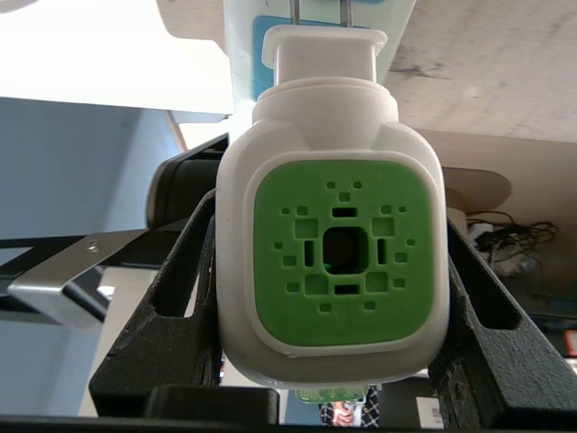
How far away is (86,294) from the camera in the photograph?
38.2 centimetres

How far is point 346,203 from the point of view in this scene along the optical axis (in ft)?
0.300

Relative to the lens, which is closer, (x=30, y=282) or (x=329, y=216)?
(x=329, y=216)

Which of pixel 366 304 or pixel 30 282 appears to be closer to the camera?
pixel 366 304

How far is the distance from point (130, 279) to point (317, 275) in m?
0.313

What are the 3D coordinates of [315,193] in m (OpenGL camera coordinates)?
(0.006, 0.005, -0.092)

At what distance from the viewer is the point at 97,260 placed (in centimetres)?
36.7

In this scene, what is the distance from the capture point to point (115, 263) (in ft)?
1.200

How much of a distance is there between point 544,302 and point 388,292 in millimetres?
414

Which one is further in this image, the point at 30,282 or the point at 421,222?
the point at 30,282

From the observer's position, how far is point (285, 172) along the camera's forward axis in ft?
0.300

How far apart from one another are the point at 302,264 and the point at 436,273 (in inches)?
1.28

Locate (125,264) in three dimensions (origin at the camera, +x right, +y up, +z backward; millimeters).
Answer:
(-155, -46, -365)

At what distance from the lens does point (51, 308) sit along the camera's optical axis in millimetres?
392

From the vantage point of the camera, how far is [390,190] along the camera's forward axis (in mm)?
93

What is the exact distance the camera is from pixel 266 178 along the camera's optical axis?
0.091 metres
